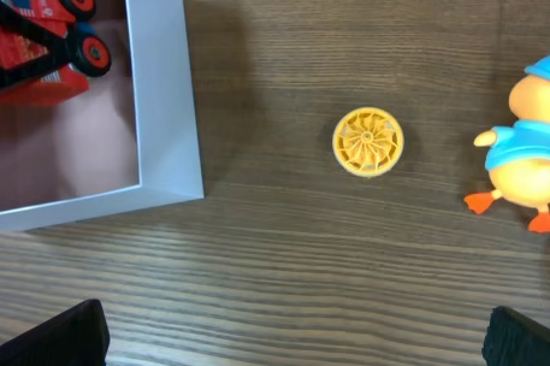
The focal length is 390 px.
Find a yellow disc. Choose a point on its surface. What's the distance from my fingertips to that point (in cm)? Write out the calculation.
Where the fingertips would meet: pixel (302, 320), depth: about 9.5 cm
Yellow disc: pixel (367, 134), depth: about 28.6 cm
Forward = object depth - fingertip depth = 28.6 - 9.5 = 19.1 cm
Right of the fingertips: about 4.7 cm
Down from the fingertips: about -6.6 cm
Distance = sqrt(forward^2 + right^2 + down^2) = sqrt(19.1^2 + 4.7^2 + (-6.6)^2) = 20.7 cm
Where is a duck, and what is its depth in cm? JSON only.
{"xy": [536, 164], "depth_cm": 24.2}
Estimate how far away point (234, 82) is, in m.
0.339
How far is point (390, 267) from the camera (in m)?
0.295
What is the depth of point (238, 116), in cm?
33.4
